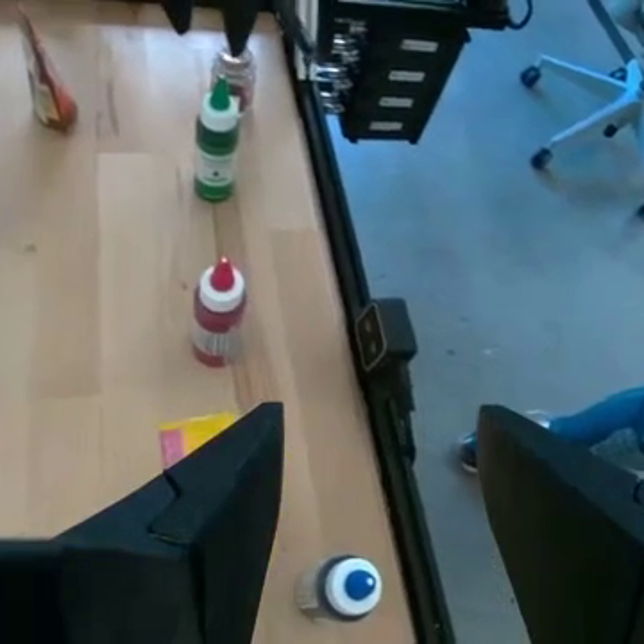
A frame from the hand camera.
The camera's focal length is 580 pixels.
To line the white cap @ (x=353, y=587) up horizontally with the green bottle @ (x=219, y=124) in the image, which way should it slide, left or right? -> left
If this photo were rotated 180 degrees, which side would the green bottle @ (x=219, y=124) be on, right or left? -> right
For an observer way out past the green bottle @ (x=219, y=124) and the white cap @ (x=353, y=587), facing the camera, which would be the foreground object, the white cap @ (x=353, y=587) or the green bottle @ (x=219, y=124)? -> the green bottle
